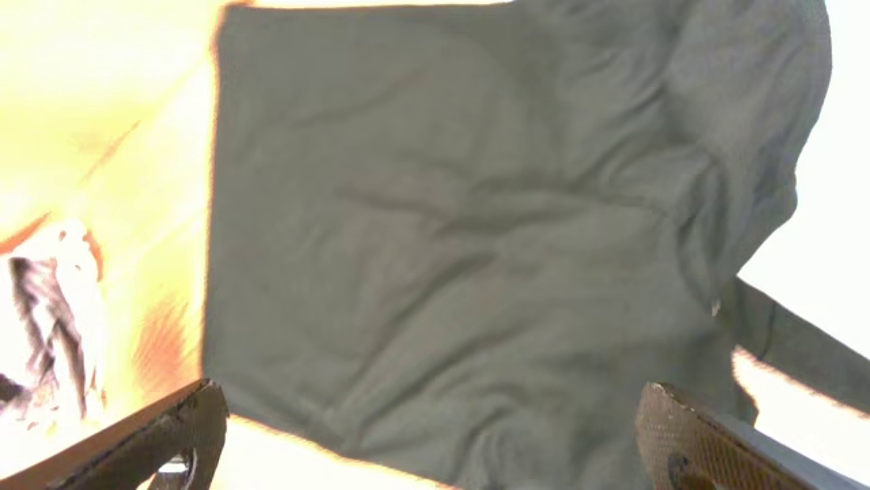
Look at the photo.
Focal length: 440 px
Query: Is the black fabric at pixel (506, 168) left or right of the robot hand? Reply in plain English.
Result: That's right.
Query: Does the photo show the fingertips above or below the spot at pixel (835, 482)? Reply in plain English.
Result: The fingertips appear above the spot at pixel (835, 482) in the photo.
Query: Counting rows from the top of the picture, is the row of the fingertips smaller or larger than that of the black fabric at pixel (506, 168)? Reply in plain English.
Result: The row number is larger for the fingertips.
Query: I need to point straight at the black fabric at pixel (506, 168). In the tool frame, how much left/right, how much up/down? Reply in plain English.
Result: Move the gripper 6.2 cm right and 2.7 cm down.
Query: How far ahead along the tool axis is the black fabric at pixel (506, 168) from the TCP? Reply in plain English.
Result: 29.8 cm or so.
